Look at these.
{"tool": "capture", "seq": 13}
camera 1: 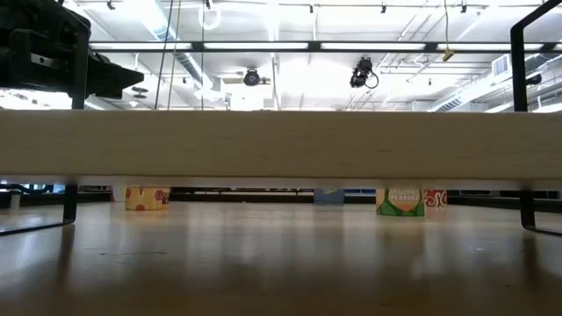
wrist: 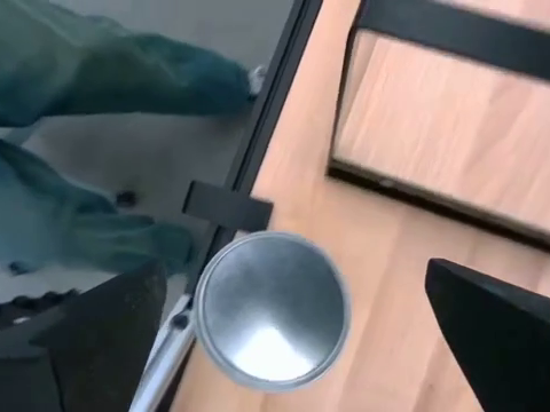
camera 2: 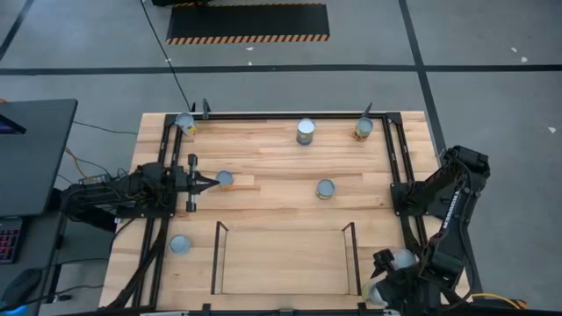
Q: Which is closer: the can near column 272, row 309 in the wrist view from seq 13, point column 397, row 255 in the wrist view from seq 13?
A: The can near column 272, row 309 in the wrist view from seq 13.
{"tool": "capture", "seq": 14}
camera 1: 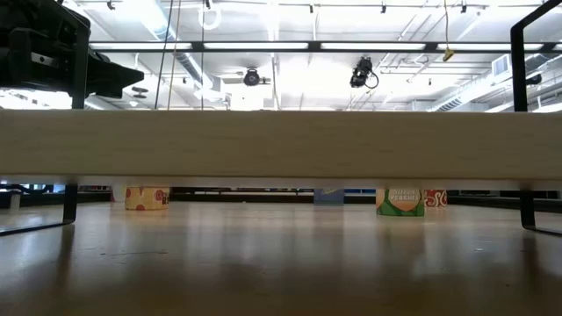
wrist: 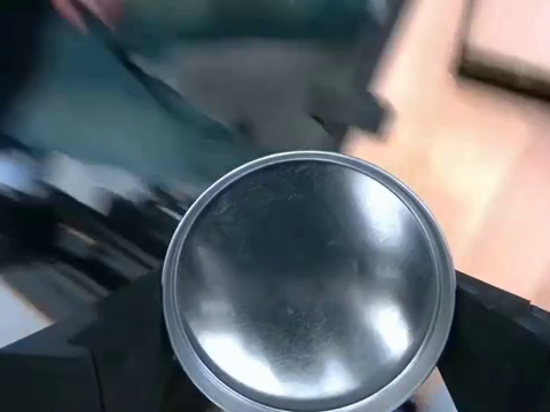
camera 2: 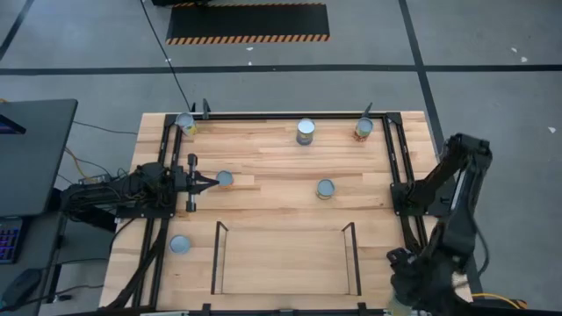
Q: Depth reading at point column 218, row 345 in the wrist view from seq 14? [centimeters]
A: 8cm.
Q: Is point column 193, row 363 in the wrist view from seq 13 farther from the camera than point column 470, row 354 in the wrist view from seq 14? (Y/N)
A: Y.
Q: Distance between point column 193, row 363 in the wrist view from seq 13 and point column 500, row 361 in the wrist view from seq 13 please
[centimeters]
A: 21cm.
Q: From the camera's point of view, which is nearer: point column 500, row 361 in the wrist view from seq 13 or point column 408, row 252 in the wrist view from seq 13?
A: Point column 500, row 361 in the wrist view from seq 13.
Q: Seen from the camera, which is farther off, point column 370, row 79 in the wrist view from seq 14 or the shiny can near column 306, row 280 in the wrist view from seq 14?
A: Point column 370, row 79 in the wrist view from seq 14.
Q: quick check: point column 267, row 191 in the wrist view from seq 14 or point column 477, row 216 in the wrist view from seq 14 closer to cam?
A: Point column 267, row 191 in the wrist view from seq 14.
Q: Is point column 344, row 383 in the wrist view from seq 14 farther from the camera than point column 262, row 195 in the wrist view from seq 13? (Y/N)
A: N.
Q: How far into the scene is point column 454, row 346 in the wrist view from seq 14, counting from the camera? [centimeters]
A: 9cm.
